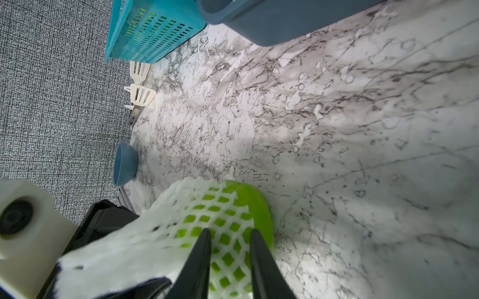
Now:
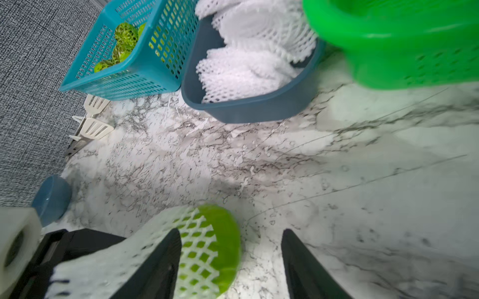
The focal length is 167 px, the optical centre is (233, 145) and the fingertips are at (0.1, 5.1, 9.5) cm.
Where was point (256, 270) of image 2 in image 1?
[330, 260]
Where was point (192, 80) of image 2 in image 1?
out of view
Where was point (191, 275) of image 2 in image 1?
[224, 270]
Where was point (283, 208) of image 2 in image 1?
[382, 169]
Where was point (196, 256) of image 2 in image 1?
[230, 244]
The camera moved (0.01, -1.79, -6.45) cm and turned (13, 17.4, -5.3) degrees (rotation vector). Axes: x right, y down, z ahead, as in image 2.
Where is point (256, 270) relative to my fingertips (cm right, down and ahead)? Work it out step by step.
Match in image 1: (330, 260)
Lens distortion: small
Corrected for the turn = (330, 260) rotated by (-13, -17.4, 5.3) degrees = (270, 315)
Parallax in y = 315 - 270 = 45 px
Pixels from centre = 315 - 145 = 170 px
Depth = (focal length * move down - pixels from centre * move ahead) / parallax = (167 * (-1.79) - 170 * (-6.45)) / 45 = (-298.93 - (-1096.5)) / 45 = 797.57 / 45 = 17.7 cm
Right of the camera: about 2.5 cm
Down from the camera: about 12.4 cm
Offset = (right, down, depth) - fingertips = (2.5, 12.4, 17.7) - (0.1, 5.1, 9.5) = (2.4, 7.3, 8.2) cm
Is that point where the fingertips would close? no
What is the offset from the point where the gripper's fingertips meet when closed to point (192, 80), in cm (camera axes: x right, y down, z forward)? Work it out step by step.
Match in image 1: out of view, so can't triangulate
Depth by eye: about 22.5 cm
Right of the camera: about -5.5 cm
Down from the camera: about -8.1 cm
Offset = (right, down, depth) - fingertips = (-5.5, -8.1, 22.5) - (0.1, 5.1, 9.5) = (-5.6, -13.2, 13.0) cm
Is that point where the fingertips would close? no
